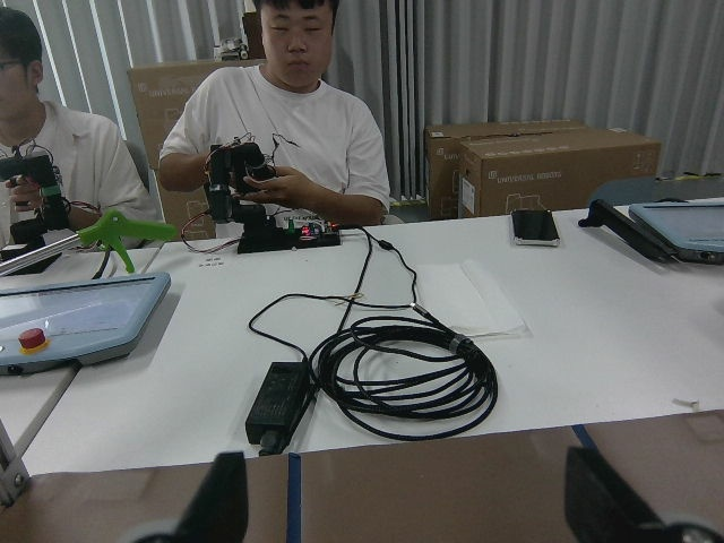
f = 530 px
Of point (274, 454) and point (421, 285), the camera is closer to point (274, 454).
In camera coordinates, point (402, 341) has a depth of 0.699 m.
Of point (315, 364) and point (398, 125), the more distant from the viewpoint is point (398, 125).
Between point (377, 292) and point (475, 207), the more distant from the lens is point (475, 207).
